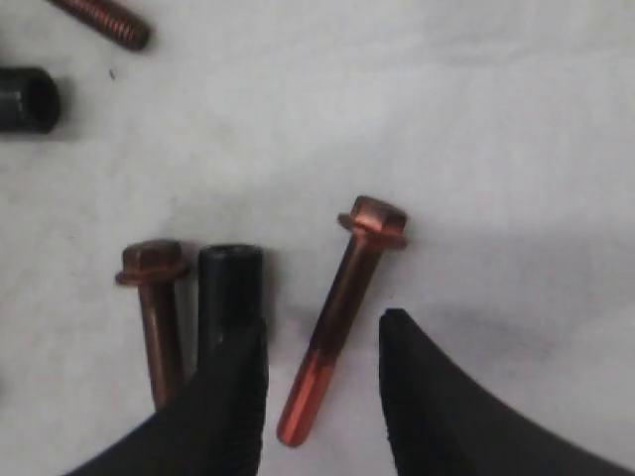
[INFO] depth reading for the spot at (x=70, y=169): 13.7 centimetres
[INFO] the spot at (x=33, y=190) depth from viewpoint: 13.8 centimetres
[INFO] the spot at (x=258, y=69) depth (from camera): 13.3 centimetres
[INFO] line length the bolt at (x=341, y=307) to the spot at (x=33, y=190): 9.2 centimetres
